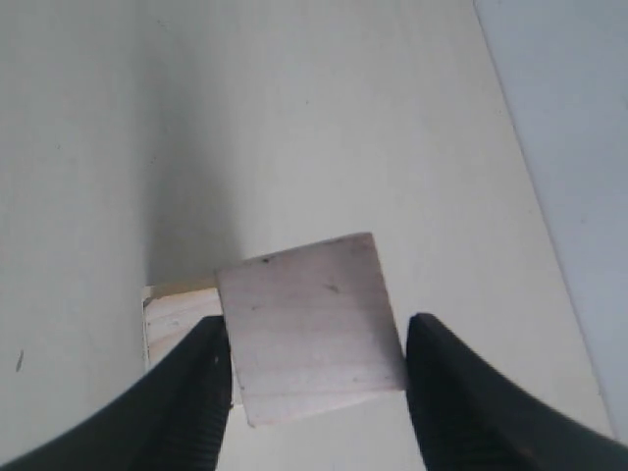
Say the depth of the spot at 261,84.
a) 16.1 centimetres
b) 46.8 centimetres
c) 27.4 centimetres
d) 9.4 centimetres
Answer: b)
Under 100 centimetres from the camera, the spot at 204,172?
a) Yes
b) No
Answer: a)
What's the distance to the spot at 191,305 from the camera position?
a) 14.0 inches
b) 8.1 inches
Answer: b)
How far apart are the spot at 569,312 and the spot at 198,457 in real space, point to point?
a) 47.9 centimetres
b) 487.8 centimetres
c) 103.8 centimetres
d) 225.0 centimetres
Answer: a)
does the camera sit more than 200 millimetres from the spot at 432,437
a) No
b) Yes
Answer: a)
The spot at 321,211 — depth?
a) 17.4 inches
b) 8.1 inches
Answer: a)
